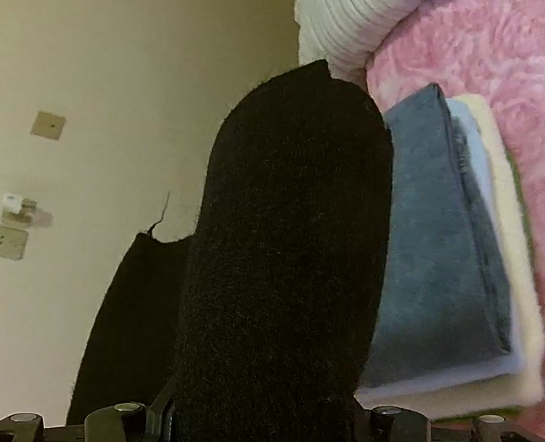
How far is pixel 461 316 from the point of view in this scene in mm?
312

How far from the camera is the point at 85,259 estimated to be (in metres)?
1.303

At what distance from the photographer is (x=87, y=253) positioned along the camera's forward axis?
1.312 metres

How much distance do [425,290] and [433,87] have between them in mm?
185

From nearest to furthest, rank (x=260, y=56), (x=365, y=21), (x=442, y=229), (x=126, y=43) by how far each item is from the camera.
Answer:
(x=442, y=229) < (x=365, y=21) < (x=126, y=43) < (x=260, y=56)

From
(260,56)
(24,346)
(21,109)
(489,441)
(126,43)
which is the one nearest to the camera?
(489,441)

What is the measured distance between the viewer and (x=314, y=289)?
0.323 ft

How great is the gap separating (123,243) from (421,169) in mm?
1182

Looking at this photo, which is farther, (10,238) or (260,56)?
(260,56)

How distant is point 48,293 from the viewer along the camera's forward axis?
120.9 cm

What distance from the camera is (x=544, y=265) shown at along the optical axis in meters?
0.408

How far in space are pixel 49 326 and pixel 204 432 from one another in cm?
127.4

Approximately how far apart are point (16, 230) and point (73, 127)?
0.408m

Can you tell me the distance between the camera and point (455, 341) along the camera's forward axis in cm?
31.2

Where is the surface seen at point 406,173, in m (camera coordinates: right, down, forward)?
(0.107, -0.040, 0.361)

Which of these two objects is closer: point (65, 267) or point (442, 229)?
point (442, 229)

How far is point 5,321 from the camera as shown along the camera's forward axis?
1117 millimetres

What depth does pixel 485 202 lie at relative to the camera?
373 mm

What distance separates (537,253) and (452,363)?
0.185m

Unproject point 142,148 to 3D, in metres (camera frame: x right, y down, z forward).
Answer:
(-0.439, -0.256, 1.535)

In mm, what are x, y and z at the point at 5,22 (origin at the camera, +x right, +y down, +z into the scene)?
(-970, -774, 1415)

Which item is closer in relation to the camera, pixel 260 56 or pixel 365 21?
pixel 365 21

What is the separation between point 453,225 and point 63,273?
1189 mm
